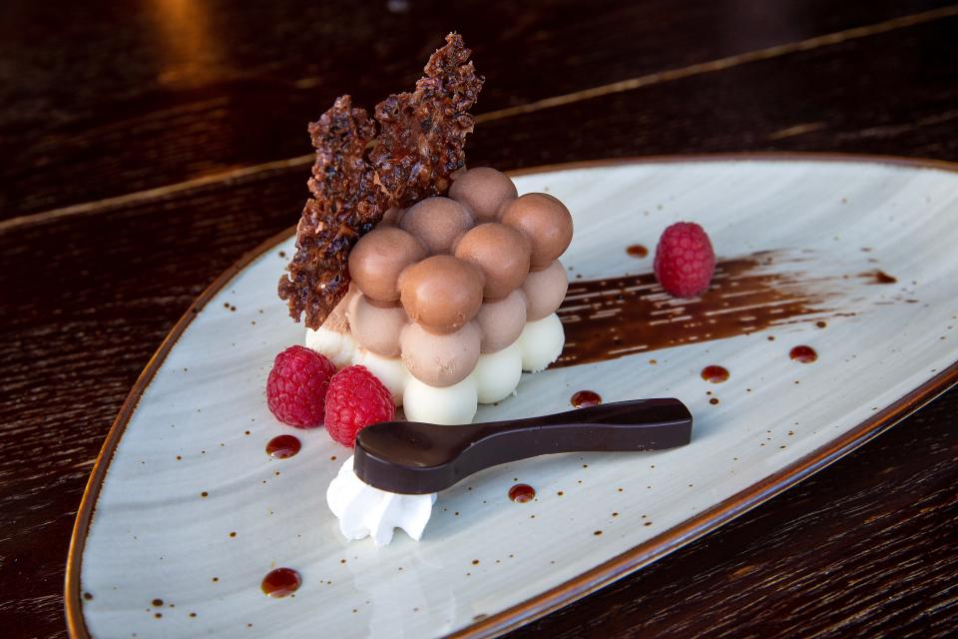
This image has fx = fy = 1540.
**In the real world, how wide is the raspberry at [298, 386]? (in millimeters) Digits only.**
16

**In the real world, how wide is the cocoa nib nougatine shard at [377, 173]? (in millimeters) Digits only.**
35

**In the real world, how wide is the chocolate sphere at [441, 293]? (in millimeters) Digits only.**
21

